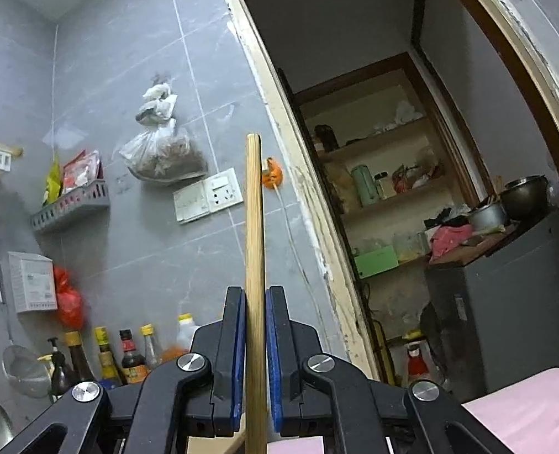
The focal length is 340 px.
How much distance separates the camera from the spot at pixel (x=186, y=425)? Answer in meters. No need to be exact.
The estimated depth of the spot at pixel (x=186, y=425) from the camera is 0.07 m.

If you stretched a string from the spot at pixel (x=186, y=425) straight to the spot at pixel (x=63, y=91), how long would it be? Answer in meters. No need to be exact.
The distance of the spot at pixel (x=186, y=425) from the spot at pixel (x=63, y=91) is about 1.31 m.

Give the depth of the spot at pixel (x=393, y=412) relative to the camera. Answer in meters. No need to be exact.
Along the camera's viewing axis, the spot at pixel (x=393, y=412) is 0.07 m out.

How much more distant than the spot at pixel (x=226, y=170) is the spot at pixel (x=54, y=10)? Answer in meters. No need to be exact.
Measured from the camera, the spot at pixel (x=54, y=10) sits behind the spot at pixel (x=226, y=170) by 0.23 m.

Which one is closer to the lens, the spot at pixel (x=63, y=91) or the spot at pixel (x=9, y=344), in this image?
Between the spot at pixel (x=63, y=91) and the spot at pixel (x=9, y=344), the one closer to the camera is the spot at pixel (x=9, y=344).

